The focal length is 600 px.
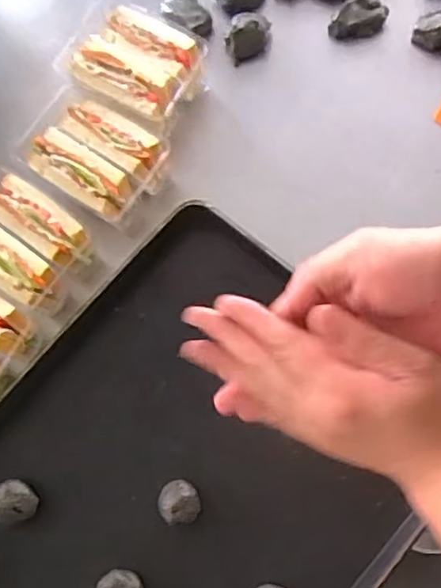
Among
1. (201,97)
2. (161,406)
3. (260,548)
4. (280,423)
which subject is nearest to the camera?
(280,423)

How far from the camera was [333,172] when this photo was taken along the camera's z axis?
2.317 ft

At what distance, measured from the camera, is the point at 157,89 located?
27.63 inches

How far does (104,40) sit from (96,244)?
0.704ft

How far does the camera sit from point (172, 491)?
22.40 inches

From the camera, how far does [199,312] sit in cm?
38.3

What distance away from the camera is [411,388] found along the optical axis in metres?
0.326

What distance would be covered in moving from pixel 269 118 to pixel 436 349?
0.457 meters

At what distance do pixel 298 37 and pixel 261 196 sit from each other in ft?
0.698

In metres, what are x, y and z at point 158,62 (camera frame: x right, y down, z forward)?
(-0.058, -0.234, 0.716)

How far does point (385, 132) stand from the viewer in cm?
72.1

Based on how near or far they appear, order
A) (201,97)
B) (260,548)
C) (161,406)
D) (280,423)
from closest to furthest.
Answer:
1. (280,423)
2. (260,548)
3. (161,406)
4. (201,97)

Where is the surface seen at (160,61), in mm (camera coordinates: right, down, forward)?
(-56, -236, 716)

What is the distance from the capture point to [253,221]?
0.667m

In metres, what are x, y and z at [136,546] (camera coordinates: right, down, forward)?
(-0.084, 0.251, 0.578)

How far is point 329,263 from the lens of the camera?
1.108 ft

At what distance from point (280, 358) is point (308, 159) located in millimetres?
411

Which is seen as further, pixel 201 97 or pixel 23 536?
pixel 201 97

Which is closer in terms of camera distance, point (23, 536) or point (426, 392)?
point (426, 392)

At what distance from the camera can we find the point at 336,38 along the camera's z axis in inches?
30.06

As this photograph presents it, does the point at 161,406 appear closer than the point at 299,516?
No

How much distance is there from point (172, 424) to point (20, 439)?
6.03 inches

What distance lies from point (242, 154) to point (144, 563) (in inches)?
17.66
